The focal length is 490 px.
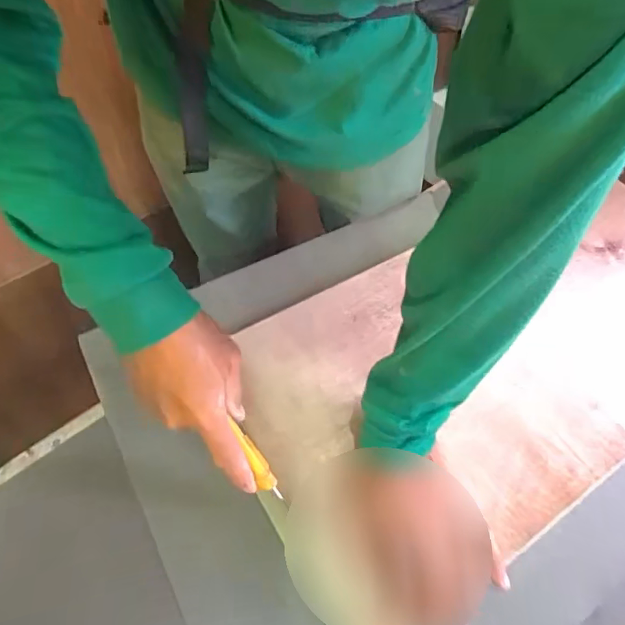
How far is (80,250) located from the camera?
1.047ft

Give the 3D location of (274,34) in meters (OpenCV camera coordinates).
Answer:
(-0.029, -0.221, 0.382)

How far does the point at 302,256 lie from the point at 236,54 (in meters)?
0.24

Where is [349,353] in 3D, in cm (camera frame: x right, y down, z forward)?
(3.9, 4.1, 50.1)

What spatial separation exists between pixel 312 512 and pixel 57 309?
0.57 meters

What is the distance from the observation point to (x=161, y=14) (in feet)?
1.32

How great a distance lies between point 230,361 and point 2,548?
0.29m

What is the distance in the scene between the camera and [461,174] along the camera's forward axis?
245 mm

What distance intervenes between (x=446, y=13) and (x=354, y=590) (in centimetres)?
48.3

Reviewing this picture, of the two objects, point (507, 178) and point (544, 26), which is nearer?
point (544, 26)

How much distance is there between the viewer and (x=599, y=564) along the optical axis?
1.358 feet

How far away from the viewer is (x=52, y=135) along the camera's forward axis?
0.30m

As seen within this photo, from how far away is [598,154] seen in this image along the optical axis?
7.68 inches

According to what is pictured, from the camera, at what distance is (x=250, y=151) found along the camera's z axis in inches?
20.66

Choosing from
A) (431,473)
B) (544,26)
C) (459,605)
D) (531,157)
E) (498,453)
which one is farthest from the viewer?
(498,453)

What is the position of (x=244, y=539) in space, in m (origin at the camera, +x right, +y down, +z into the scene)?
(-0.054, 0.186, 0.422)

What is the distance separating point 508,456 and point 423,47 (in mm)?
386

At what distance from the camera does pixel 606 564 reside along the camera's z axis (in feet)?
1.35

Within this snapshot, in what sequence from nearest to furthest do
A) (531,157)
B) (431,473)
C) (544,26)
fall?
1. (544,26)
2. (531,157)
3. (431,473)

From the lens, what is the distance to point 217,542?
420 millimetres

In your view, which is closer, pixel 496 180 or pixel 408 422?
pixel 496 180

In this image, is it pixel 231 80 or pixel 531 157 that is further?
pixel 231 80

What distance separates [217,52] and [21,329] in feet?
1.90
